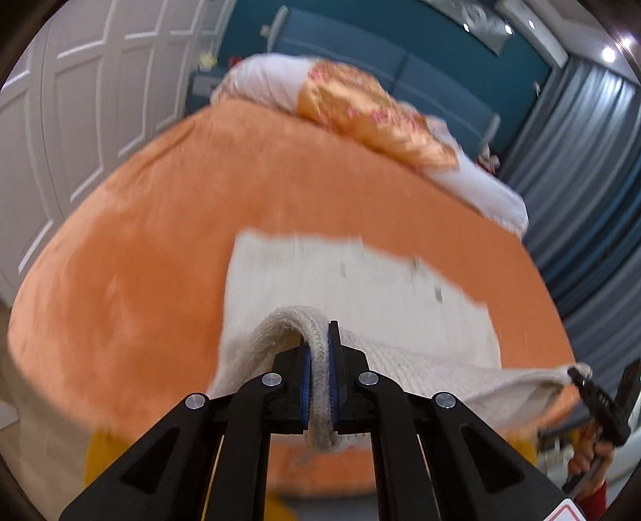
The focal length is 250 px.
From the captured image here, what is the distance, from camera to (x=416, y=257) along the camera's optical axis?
0.51 meters

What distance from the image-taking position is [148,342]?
215 millimetres

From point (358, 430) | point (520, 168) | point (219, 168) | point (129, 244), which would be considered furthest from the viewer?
point (520, 168)

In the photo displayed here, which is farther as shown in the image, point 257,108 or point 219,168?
point 257,108

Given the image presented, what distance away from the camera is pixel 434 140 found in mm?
872

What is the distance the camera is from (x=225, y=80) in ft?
2.56

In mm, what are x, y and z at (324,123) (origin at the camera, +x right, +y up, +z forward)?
(12, 591, 879)

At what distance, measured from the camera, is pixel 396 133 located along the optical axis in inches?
33.54

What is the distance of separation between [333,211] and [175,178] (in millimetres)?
329

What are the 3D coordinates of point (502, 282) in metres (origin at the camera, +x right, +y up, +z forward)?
(0.583, -0.043, 0.644)

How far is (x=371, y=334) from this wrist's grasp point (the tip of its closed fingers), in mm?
216

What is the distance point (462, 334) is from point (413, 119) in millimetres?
941

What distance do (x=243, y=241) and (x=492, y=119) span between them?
2.24 metres

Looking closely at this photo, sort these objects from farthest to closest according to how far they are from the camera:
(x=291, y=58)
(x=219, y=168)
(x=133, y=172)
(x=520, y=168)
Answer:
(x=520, y=168) > (x=291, y=58) > (x=219, y=168) > (x=133, y=172)

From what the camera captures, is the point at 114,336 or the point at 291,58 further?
the point at 291,58

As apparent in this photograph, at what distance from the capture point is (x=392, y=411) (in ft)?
0.20

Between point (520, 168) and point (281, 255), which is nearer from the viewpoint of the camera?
point (281, 255)

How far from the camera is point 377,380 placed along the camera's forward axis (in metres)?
0.08

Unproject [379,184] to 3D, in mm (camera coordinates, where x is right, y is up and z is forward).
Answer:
(173, 254, 698)

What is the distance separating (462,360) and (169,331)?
43.6 centimetres

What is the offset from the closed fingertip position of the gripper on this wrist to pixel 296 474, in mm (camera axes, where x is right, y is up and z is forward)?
(-26, -178, 60)

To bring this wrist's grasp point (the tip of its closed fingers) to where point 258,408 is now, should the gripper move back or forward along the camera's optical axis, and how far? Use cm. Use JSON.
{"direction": "back", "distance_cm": 6.8}

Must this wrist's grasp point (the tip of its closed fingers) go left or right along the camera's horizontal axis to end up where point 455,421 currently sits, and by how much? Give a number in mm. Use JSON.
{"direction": "right", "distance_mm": 38}

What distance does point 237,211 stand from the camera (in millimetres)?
399

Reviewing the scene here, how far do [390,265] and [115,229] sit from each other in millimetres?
468

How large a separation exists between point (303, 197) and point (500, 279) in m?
0.67

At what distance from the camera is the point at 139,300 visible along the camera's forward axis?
9.33 inches
